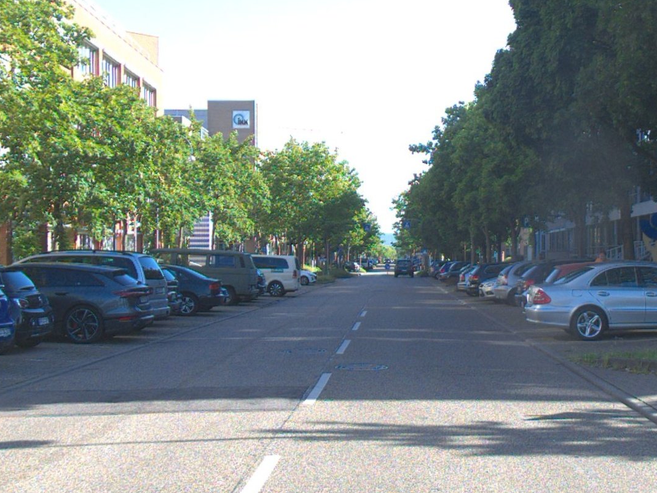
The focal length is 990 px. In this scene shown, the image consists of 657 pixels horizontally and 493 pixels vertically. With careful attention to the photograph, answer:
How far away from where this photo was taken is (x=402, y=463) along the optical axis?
7.54 metres

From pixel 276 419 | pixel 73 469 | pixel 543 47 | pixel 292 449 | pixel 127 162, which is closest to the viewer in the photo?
pixel 73 469

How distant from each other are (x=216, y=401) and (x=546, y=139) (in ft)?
78.1

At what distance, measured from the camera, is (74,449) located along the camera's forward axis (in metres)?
8.57

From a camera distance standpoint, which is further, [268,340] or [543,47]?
[543,47]

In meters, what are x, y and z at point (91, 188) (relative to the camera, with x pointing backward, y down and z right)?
(-38.31, -2.08, -8.82)

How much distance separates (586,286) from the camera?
19021 millimetres

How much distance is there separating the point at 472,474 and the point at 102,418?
4.63 meters

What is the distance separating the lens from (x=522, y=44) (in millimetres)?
27746

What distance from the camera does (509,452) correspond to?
8.05m

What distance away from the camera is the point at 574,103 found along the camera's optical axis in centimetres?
2225

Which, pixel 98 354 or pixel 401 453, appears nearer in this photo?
pixel 401 453

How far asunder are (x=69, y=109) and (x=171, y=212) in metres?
18.5

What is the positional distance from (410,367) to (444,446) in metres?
6.27

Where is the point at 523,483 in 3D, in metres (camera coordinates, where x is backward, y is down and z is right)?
(-6.86, 1.58, 1.37)

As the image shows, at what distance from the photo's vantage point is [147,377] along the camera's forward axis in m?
13.9

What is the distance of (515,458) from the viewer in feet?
25.4

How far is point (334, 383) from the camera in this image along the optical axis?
1266cm

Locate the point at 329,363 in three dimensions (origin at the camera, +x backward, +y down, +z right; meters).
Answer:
(-15.11, 1.69, 0.02)

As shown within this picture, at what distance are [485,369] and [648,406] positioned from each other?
4022mm

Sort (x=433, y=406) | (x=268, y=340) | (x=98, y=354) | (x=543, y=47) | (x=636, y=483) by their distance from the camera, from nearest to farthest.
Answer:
(x=636, y=483)
(x=433, y=406)
(x=98, y=354)
(x=268, y=340)
(x=543, y=47)

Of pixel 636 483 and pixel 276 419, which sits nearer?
pixel 636 483

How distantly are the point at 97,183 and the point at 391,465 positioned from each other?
1426 inches
